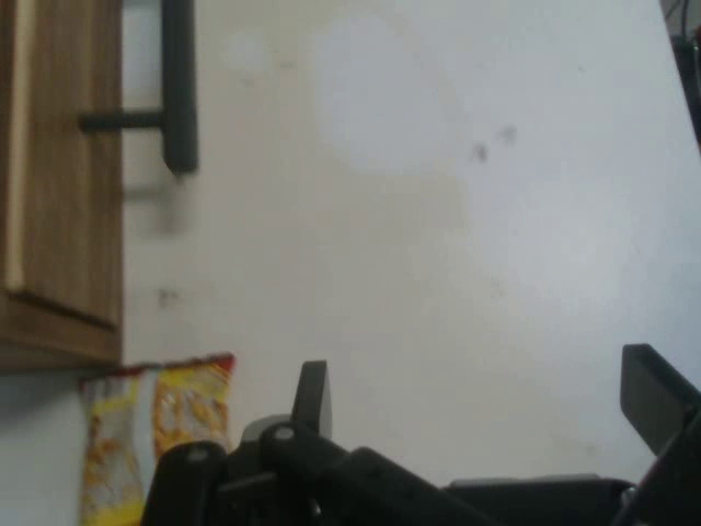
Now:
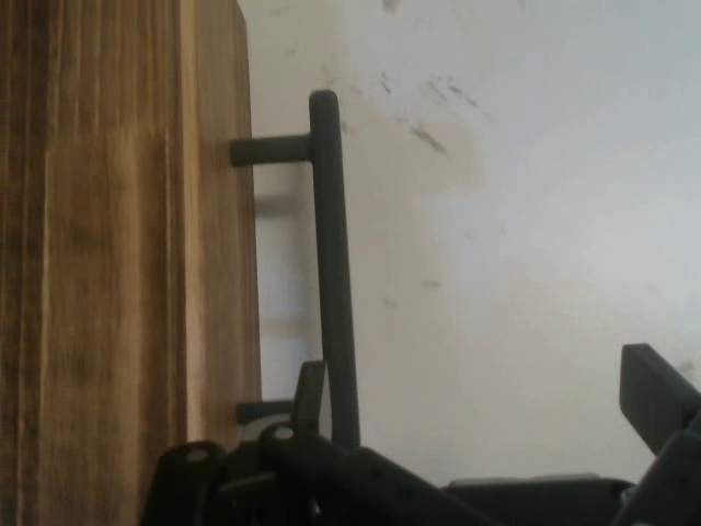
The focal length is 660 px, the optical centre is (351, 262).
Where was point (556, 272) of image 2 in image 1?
[398, 56]
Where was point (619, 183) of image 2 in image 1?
out of view
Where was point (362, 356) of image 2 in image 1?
[217, 128]
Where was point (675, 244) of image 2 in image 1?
[502, 33]
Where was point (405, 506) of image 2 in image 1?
on the gripper
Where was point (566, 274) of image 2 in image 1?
[407, 58]
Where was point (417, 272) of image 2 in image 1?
[272, 56]
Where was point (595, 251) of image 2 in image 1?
[432, 38]
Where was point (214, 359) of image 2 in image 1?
[47, 47]
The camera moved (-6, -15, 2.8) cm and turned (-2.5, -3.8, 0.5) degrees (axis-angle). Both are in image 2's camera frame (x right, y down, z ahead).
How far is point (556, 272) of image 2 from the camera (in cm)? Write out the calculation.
Match in image 1: (398, 56)
Lens distortion: small
Without the rotation = (398, 56) rotated by (2.5, 3.8, -0.5) degrees = (441, 22)
Parallax in y = 22 - 272 = -250 px
Pixels from centre = 22 - 262 = -240 px
Depth = (focal length * move down - pixels from centre * move ahead) / parallax = (660 * (-15) - (-240) * 2.8) / (-250) = (-9900 - (-672)) / (-250) = -9228 / (-250) = 36.9 cm
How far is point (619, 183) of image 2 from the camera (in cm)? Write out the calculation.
Match in image 1: out of view, so can't triangulate
Estimated depth ≈ 37.8 cm
